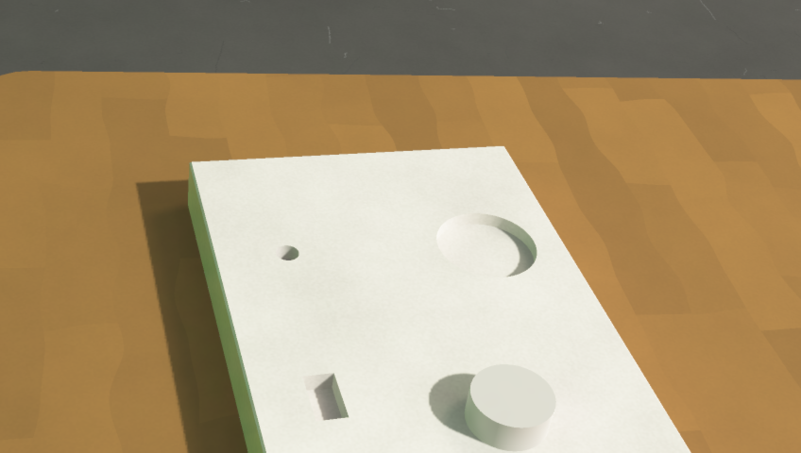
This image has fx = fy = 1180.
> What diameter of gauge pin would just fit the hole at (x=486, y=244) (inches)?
1.0 in
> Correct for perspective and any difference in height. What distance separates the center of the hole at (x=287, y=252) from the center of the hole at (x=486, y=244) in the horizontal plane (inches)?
2.0 in
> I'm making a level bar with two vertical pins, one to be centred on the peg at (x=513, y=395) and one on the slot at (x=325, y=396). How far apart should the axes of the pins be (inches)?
1.5 in
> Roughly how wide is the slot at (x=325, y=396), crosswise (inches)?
0.3 in
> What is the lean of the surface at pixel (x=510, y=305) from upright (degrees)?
90°
